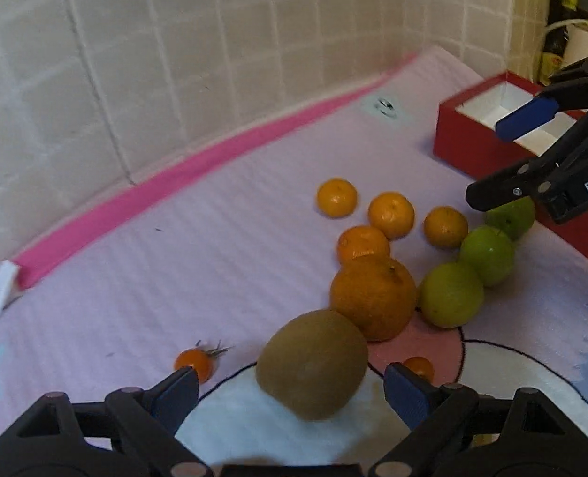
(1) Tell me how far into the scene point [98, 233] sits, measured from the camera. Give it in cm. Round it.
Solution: Point [98, 233] sits about 31 centimetres away.
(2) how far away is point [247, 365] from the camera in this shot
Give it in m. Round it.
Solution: Roughly 0.21 metres.
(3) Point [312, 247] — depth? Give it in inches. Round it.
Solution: Maybe 11 inches.
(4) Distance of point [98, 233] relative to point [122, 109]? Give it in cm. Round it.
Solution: Estimated: 13 centimetres.
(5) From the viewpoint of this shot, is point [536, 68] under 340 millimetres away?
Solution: no
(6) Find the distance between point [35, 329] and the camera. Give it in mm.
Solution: Looks like 234 millimetres.
